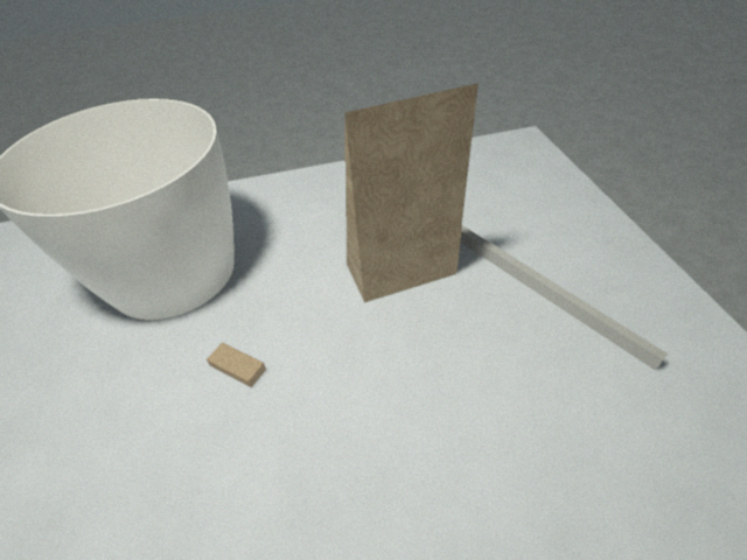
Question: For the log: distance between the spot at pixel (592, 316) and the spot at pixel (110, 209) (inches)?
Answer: 17

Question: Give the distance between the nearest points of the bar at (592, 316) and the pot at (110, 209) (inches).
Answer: 10

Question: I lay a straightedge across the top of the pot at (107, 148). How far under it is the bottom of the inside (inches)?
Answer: 6

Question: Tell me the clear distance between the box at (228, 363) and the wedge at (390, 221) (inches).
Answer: 5

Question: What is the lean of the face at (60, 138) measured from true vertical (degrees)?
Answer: 3

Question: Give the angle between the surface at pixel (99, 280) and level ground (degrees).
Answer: 80

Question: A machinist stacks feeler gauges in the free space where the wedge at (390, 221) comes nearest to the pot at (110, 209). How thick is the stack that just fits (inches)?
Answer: 5

